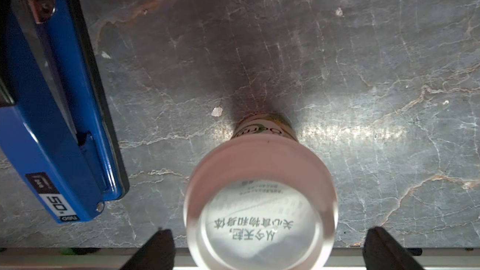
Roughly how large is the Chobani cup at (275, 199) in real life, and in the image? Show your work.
Physical size ≈ 6.8 cm
Endpoints: (205, 269), (318, 158)
Size in pixels = √((318 − 205)² + (269 − 158)²) = 158 px
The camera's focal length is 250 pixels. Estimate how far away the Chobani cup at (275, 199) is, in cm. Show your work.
Distance = focal length × physical size / size in pixels = 250 × 6.8 / 158 = 10.8 cm
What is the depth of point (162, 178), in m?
0.189
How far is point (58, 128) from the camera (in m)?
0.143
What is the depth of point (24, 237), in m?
0.205
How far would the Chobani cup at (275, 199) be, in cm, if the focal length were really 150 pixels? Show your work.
Distance = focal length × physical size / size in pixels = 150 × 6.8 / 158 = 6.5 cm
